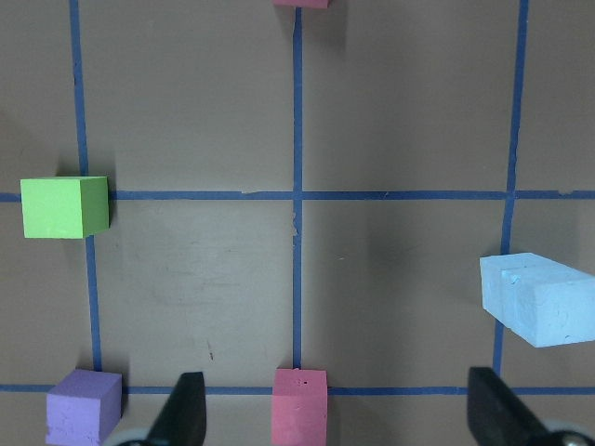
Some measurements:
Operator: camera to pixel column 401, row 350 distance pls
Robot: 51.0 centimetres.
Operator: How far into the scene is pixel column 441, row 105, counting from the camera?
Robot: 46.7 centimetres.
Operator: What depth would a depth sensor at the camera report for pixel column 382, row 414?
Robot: 52.2 centimetres.
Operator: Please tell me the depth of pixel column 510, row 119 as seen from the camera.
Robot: 47.0 centimetres.
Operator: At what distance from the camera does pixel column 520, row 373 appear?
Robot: 51.5 centimetres.
